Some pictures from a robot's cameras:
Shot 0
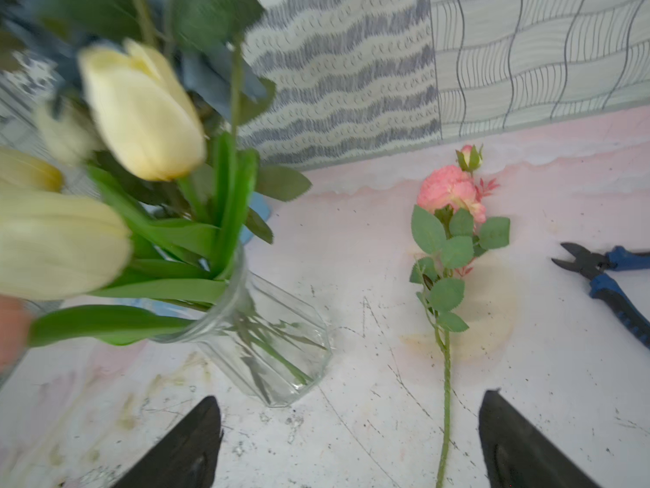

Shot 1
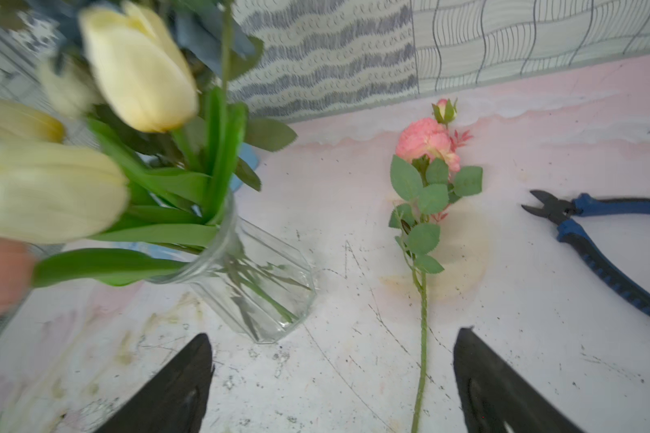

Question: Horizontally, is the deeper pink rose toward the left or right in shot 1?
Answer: right

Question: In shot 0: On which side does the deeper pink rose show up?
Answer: right

